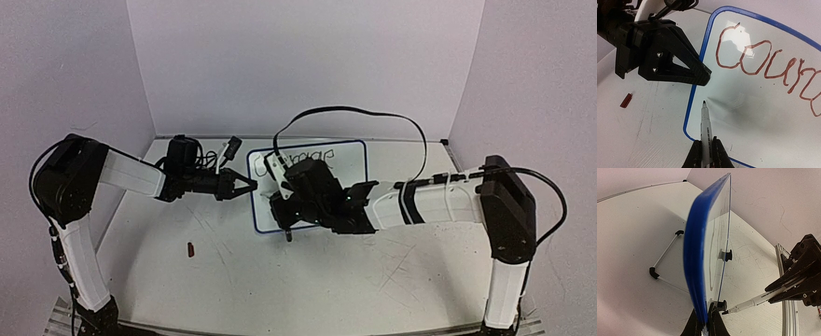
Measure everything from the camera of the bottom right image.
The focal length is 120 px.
Which is nearer to the camera, would you say: the marker @ (754, 300) or the point at (756, 324)? -> the marker @ (754, 300)
Which of the point at (631, 313) and the point at (805, 231) is at the front, depth-wise? -> the point at (631, 313)
From the camera, how far is the point at (734, 203)? -> 26.2 in
Camera-to-point at (631, 187) range? -> 14.6 in
Estimate how far from the lens the point at (720, 277) is. -> 11.7 in
Measure the marker @ (754, 300) to the point at (734, 203), straight line. -> 25.8 in
From the camera, how far is the point at (794, 276)? -> 4.6 in
Estimate the real-world distance between the point at (794, 276) and the point at (805, 231). -> 26.7 in
